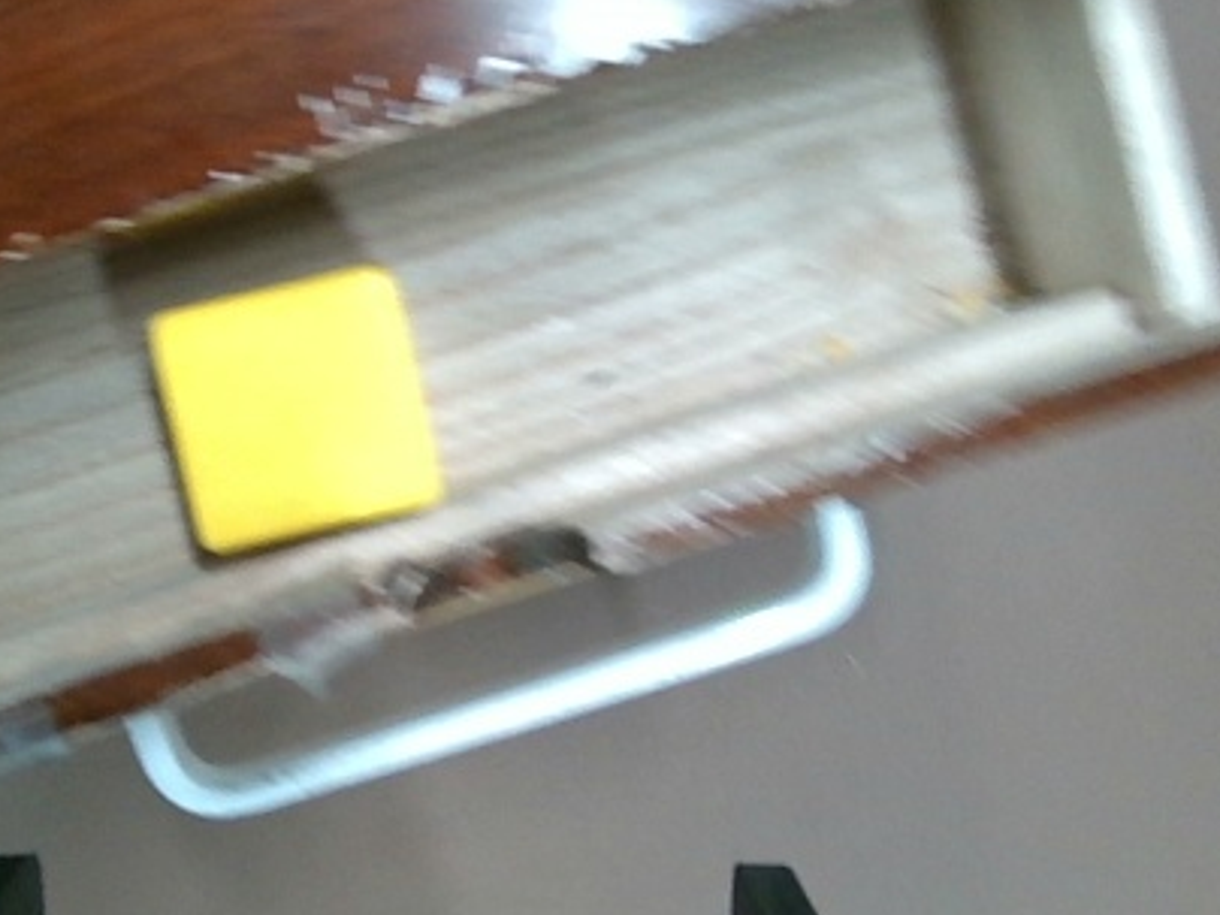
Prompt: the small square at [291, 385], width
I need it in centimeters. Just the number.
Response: 5.0

